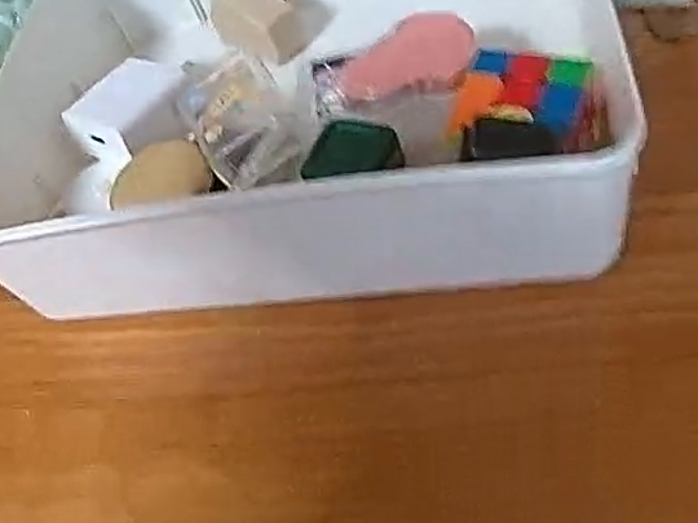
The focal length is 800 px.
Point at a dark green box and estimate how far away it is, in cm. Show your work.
Position in the image: (353, 147)
Opposite edges: (309, 151), (399, 140)
Apparent size = √((399 − 309)² + (151 − 140)²) = 91 px
True size ≈ 4.2 cm
Distance = focal length × true size / apparent size = 800 × 4.2 / 91 = 36.9 cm
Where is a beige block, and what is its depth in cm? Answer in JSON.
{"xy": [260, 16], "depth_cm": 44.4}
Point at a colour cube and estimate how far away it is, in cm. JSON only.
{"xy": [531, 83], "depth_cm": 32.6}
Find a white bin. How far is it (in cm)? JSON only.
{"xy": [325, 238], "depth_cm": 32.3}
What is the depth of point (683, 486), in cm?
27.8
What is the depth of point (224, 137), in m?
0.384
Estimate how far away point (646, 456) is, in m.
0.289
